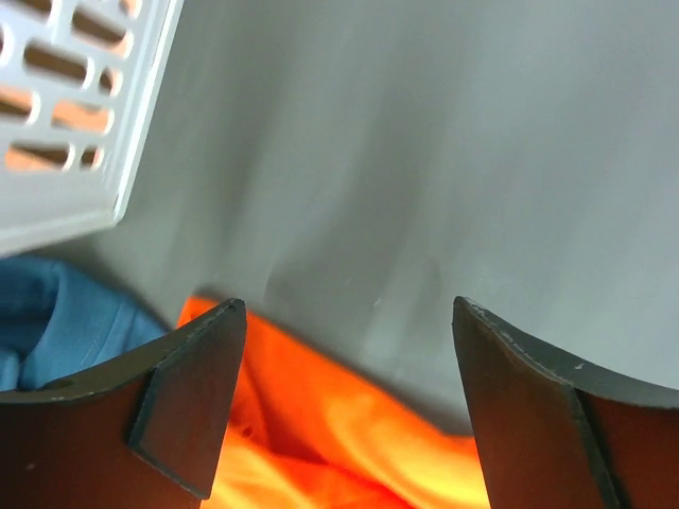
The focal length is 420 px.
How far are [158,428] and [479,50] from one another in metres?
0.148

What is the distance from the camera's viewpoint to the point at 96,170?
141 millimetres

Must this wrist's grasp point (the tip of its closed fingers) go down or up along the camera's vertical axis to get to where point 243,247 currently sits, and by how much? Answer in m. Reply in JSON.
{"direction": "up", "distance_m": 0.022}

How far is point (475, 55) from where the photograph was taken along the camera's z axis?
0.143 m

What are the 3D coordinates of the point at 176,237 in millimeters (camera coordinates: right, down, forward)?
(-66, -7, 161)

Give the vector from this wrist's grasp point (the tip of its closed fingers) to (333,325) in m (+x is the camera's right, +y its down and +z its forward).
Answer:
(-0.005, 0.009, 0.017)

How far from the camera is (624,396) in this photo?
0.063 meters

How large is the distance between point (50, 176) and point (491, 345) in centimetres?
13.6

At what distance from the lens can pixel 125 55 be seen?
0.131 meters

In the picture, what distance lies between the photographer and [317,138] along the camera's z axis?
15.1cm

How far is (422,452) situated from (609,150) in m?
0.133

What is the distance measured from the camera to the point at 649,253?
0.156 metres

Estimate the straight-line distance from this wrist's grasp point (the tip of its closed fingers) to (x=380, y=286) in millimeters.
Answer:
20

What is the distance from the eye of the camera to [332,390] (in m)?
0.165

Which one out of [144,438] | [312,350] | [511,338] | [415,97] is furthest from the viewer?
[312,350]

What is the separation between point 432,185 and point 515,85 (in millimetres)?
44

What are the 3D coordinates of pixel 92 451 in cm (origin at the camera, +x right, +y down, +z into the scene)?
(-3.8, 3.0, 6.2)

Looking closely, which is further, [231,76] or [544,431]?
[231,76]

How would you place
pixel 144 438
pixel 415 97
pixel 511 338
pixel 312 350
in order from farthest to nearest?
pixel 312 350, pixel 415 97, pixel 511 338, pixel 144 438

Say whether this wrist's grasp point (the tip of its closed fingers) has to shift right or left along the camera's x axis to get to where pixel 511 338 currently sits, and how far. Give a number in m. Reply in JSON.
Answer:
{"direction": "right", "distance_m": 0.040}

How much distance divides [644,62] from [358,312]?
13.5 cm

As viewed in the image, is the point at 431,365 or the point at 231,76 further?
the point at 431,365

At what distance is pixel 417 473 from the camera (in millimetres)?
163

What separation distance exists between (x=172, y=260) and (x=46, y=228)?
0.143 feet

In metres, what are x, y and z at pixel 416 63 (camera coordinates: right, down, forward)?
(0.025, -0.067, 0.144)

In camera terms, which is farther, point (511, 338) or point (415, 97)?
point (415, 97)

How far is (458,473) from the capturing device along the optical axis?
16.3cm
